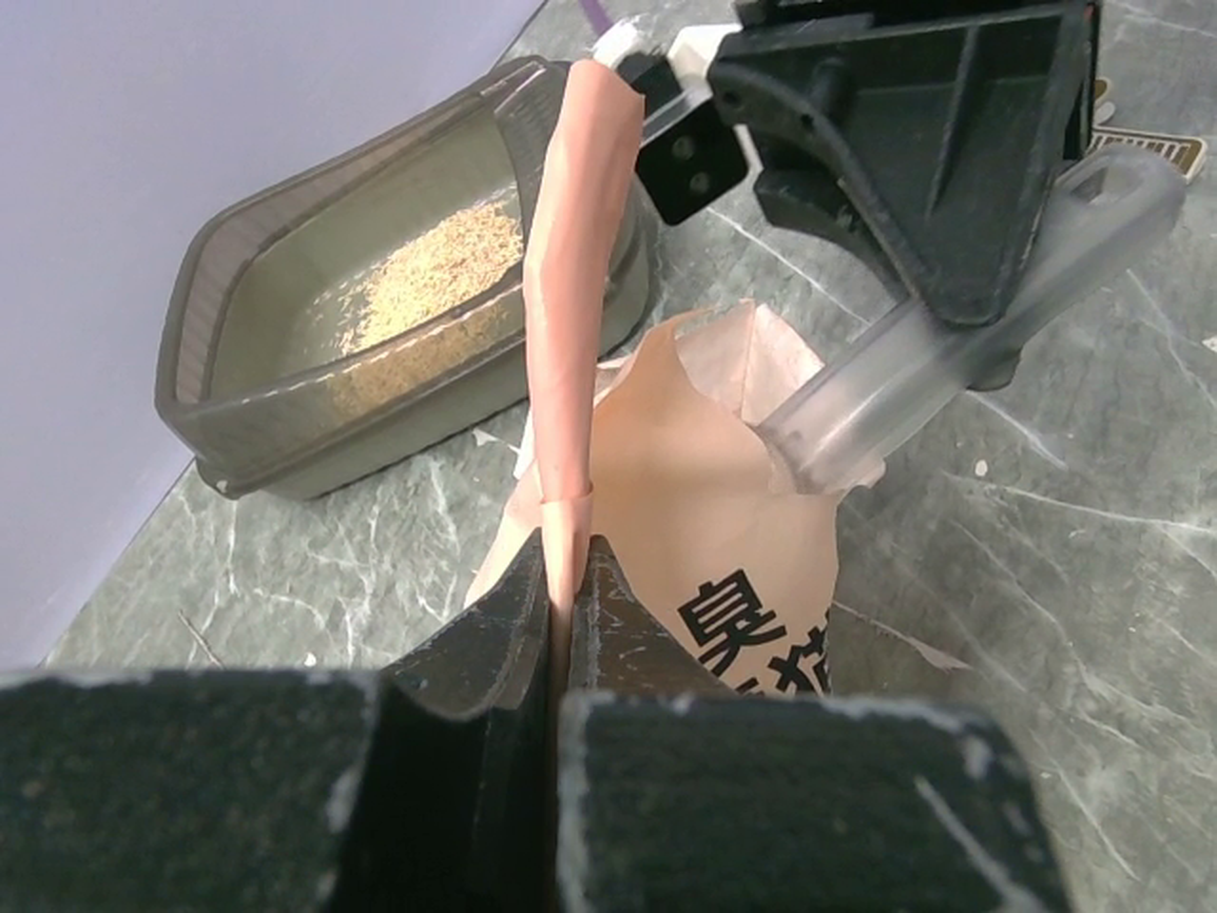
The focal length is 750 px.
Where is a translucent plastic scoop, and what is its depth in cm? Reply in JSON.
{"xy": [1117, 204], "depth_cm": 17.5}
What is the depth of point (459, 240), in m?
0.592
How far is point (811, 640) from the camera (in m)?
0.194
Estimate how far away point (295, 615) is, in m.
0.493
